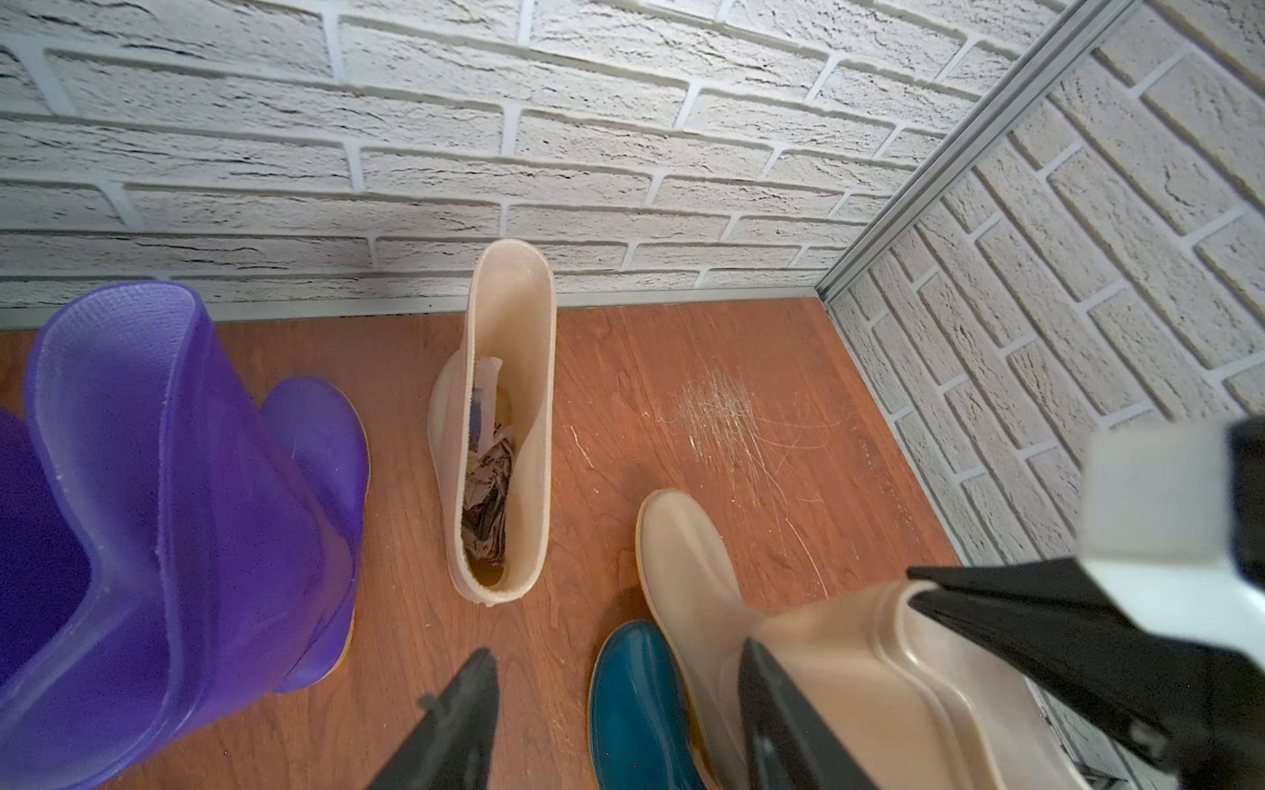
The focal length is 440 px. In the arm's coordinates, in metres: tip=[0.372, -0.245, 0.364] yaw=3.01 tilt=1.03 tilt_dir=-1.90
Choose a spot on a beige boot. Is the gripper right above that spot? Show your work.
Beige boot: at (511, 314)
Going straight down, the gripper lands at: (494, 680)
Offset right in the picture ≈ -0.033 m (measured in the arm's xy plane; from this camera angle, the point appears right of the landing spot)
Offset up in the picture ≈ 0.168 m
Picture right, in the arm's axes = (cos(yaw), sin(yaw)) = (cos(3.01), sin(3.01)) = (-0.991, 0.131)
Picture up, in the arm's axes = (-sin(yaw), cos(yaw)) = (-0.131, -0.991)
Move = offset right * picture right + offset up * picture up = -0.033 * (-0.991, 0.131) + 0.168 * (-0.131, -0.991) = (0.011, -0.171) m
New position = tip + move = (0.372, -0.245) + (0.011, -0.171) = (0.383, -0.416) m
Distance to move = sqrt(0.011^2 + (-0.171)^2) = 0.171 m
Lined up (within 0.02 m)? 0.171 >= 0.02, so no
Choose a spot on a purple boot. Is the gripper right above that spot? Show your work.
Purple boot: at (182, 503)
Going straight down, the gripper lands at: (494, 680)
Offset right in the picture ≈ -0.132 m
Offset up in the picture ≈ 0.047 m
Picture right, in the arm's axes = (cos(yaw), sin(yaw)) = (cos(3.01), sin(3.01)) = (-0.991, 0.131)
Picture up, in the arm's axes = (-sin(yaw), cos(yaw)) = (-0.131, -0.991)
Move = offset right * picture right + offset up * picture up = -0.132 * (-0.991, 0.131) + 0.047 * (-0.131, -0.991) = (0.125, -0.064) m
New position = tip + move = (0.372, -0.245) + (0.125, -0.064) = (0.497, -0.309) m
Distance to move = sqrt(0.125^2 + (-0.064)^2) = 0.140 m
Lined up (within 0.02 m)? 0.140 >= 0.02, so no
